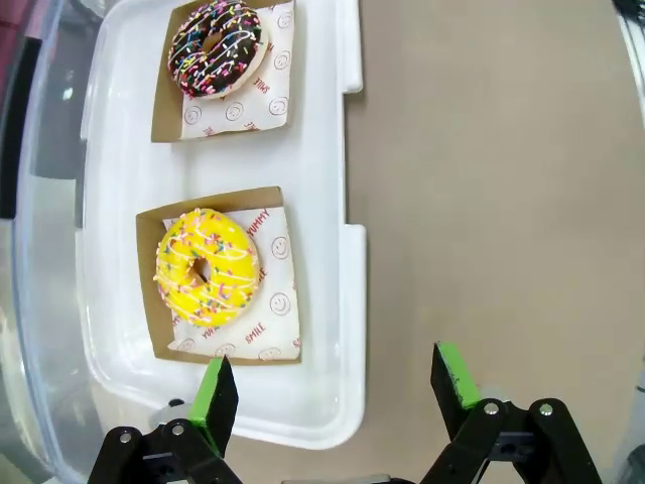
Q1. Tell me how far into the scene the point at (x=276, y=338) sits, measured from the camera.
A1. 29.0cm

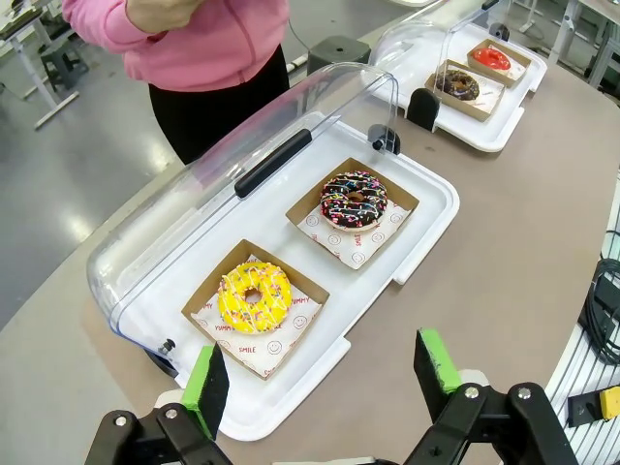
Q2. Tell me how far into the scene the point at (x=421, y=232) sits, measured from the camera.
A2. 47.4cm

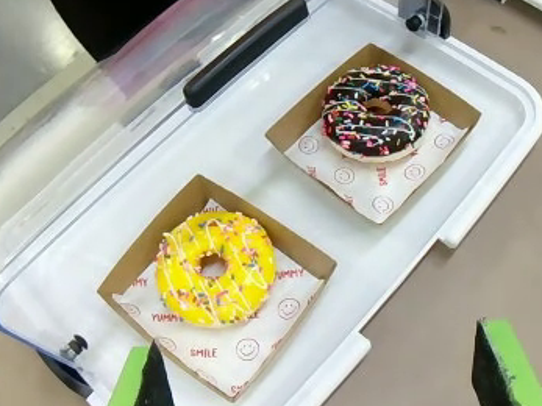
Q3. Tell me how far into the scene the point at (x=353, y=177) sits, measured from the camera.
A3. 47.1cm

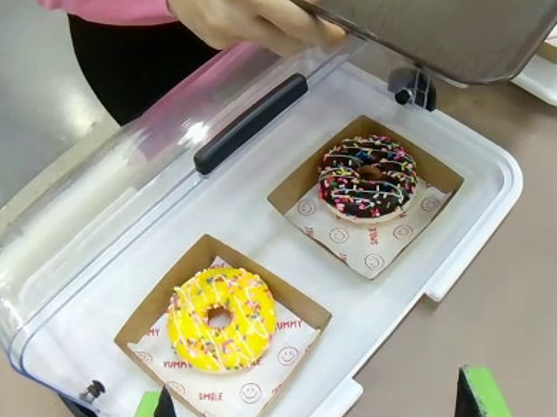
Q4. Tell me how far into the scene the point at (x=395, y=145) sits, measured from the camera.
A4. 48.7cm

